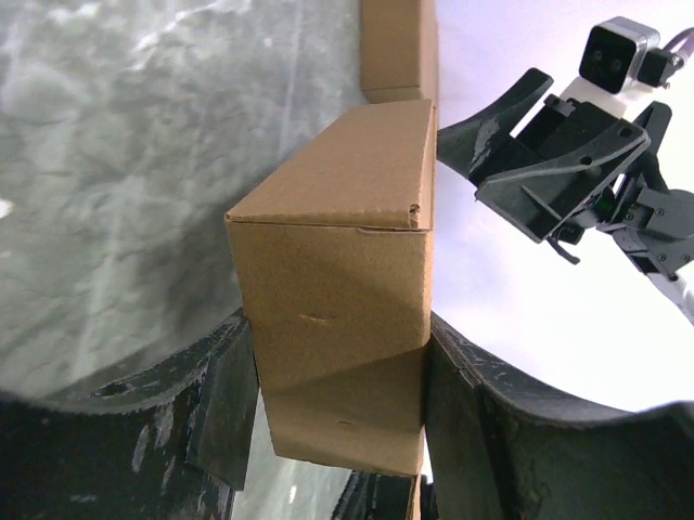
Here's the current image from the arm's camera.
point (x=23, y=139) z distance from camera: 4.1 in.
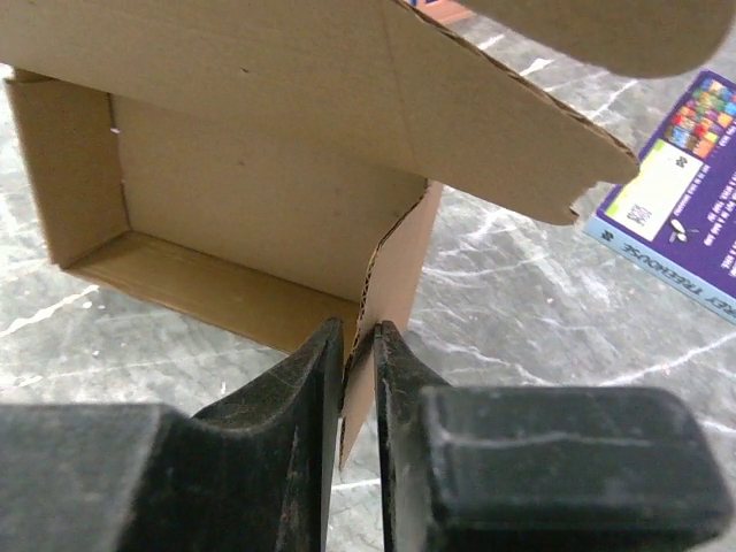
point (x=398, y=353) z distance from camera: 4.4 in.
